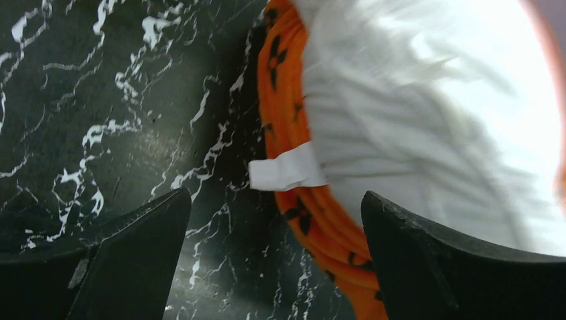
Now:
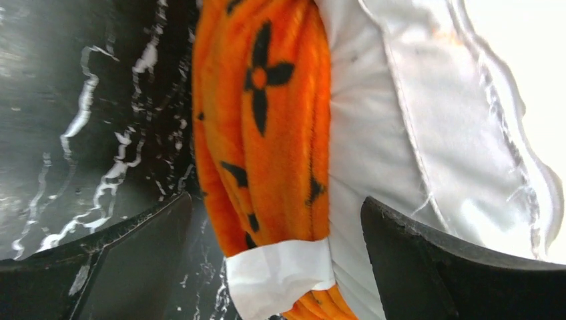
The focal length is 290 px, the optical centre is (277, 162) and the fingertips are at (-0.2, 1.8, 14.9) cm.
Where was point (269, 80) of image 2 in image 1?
[277, 62]
